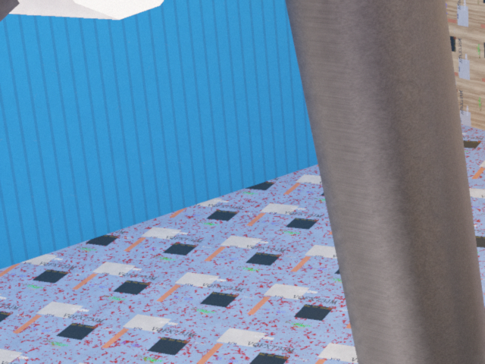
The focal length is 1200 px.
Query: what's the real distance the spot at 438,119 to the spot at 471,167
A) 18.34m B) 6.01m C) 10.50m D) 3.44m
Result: D) 3.44m
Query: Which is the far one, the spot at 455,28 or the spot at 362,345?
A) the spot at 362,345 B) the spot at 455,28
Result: B) the spot at 455,28
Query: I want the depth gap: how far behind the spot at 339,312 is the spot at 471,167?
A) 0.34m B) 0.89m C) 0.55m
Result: B) 0.89m
